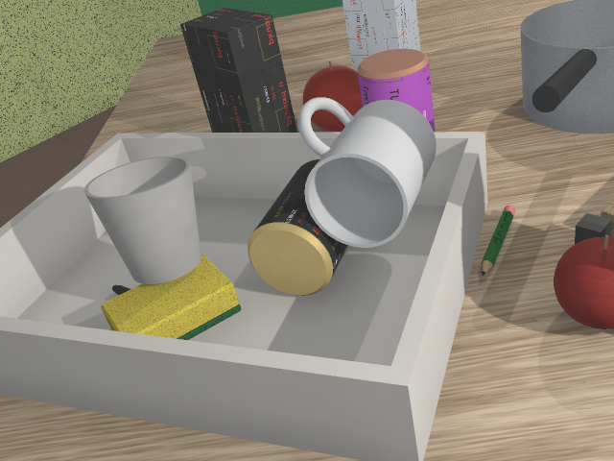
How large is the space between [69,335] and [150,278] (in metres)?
0.103

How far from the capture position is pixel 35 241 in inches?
23.99

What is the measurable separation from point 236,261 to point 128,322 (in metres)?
0.126

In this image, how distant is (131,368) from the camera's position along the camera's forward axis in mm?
431

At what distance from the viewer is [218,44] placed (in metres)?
0.713

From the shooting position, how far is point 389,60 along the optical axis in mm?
659

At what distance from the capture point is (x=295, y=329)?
1.671 feet

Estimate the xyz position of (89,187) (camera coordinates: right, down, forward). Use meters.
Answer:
(-0.174, -0.034, 0.527)

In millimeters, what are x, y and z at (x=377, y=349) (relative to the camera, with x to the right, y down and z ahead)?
(52, 87, 474)

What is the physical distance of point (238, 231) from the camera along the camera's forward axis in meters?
0.645

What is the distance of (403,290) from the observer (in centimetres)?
52.3

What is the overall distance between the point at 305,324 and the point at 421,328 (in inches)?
5.91

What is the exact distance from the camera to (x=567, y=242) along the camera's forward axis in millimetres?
538

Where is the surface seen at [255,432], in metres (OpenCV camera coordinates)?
(-0.034, 0.132, 0.425)

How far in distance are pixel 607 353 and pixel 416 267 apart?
167 mm

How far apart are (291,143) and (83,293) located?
240 millimetres

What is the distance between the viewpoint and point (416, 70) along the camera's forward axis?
63.4 centimetres
